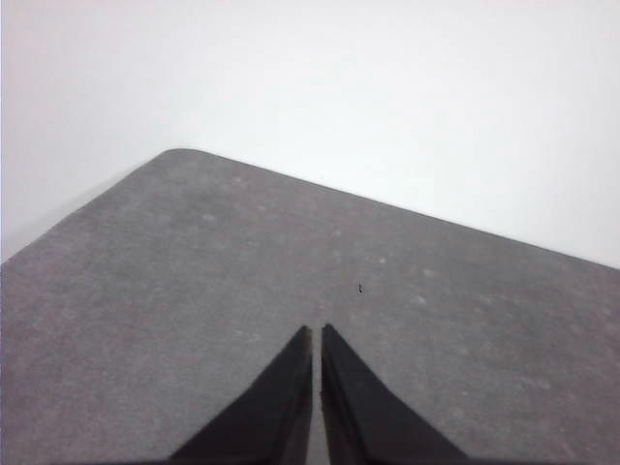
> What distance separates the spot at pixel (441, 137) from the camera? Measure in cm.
70.5 cm
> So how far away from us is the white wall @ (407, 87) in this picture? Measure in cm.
67.6 cm
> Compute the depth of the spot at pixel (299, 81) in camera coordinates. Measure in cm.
68.9 cm
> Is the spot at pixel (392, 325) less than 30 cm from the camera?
no
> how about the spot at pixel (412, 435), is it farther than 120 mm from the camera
no
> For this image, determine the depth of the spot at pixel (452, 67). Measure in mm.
656 mm
